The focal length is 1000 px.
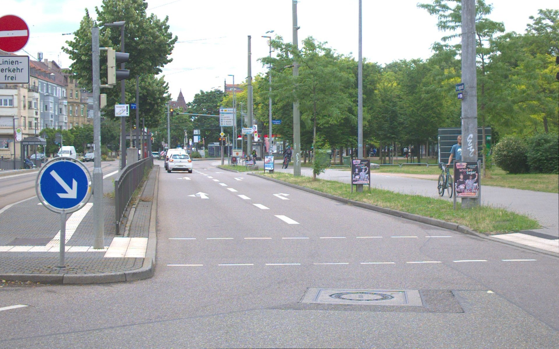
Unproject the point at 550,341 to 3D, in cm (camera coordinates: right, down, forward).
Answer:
(228, 142, 837)

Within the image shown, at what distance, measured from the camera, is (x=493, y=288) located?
1160 centimetres

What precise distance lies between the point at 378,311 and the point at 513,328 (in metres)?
1.41

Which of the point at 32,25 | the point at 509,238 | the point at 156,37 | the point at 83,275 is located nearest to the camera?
the point at 83,275

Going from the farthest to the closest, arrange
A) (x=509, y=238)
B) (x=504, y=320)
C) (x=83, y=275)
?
(x=509, y=238)
(x=83, y=275)
(x=504, y=320)

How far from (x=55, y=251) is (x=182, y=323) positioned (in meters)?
6.54

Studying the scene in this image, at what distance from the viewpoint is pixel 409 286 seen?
11.8 meters

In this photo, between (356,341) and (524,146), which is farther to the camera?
(524,146)

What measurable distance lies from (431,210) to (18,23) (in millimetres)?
11582

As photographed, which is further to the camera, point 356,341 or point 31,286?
point 31,286

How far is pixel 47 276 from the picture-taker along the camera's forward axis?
11.6m

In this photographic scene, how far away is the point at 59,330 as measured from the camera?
337 inches

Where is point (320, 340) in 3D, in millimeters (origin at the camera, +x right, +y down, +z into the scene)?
(361, 1411, 8356)

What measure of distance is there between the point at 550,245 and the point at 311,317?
8000mm

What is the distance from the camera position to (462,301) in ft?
34.6

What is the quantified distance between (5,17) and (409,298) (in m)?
8.15

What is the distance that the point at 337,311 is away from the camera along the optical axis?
9900 millimetres

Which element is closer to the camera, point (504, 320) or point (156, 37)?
point (504, 320)

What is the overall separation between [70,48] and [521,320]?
21393 mm

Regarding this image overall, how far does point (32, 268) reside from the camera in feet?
38.9

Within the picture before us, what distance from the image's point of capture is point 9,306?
9939 millimetres

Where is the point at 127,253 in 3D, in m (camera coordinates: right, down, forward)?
(-2.26, 1.23, 15.00)

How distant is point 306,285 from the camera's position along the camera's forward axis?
11634 millimetres
